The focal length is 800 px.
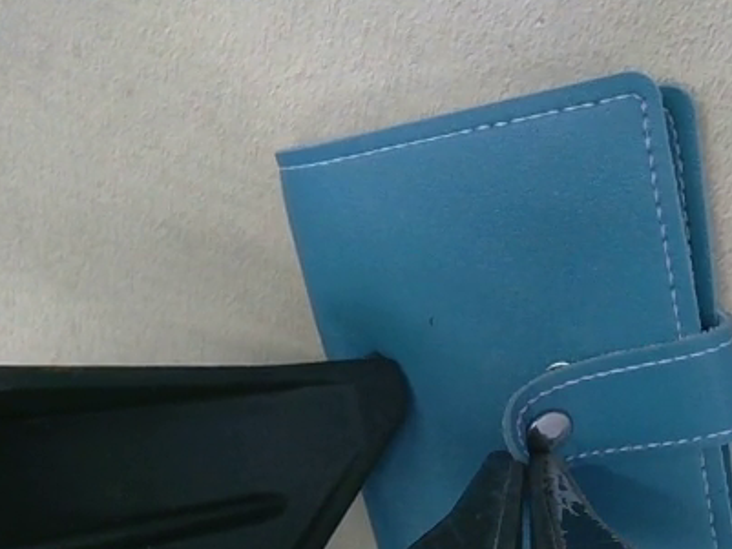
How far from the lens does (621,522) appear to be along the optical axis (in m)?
0.149

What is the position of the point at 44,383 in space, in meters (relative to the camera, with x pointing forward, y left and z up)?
(0.120, 0.043, -0.015)

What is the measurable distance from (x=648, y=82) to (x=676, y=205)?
0.070 ft

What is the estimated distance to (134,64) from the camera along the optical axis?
18.0 centimetres

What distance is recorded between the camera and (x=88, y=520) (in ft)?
0.408

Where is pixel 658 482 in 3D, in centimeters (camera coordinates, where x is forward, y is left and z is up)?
(14.5, -5.7, -4.1)

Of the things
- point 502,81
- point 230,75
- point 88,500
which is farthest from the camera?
point 230,75

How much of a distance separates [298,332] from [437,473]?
0.044 metres

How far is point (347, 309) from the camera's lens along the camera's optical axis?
0.549ft

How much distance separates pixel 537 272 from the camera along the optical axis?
0.482 feet

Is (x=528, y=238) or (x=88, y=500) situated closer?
(x=88, y=500)

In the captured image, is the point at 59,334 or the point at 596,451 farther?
the point at 59,334

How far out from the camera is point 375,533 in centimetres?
18.3

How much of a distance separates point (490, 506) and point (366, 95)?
8.6 centimetres

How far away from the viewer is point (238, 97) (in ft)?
0.562

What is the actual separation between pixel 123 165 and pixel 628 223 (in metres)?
0.112

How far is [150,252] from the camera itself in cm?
19.4

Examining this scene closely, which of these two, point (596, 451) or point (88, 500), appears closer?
point (88, 500)

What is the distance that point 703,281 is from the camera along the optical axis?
0.453ft

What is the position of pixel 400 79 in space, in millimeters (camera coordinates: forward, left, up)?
(154, -7, 37)

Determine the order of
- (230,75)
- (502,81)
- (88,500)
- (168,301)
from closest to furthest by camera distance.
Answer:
(88,500) → (502,81) → (230,75) → (168,301)

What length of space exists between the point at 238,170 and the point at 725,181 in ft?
0.325

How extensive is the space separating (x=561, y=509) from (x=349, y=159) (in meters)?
0.083
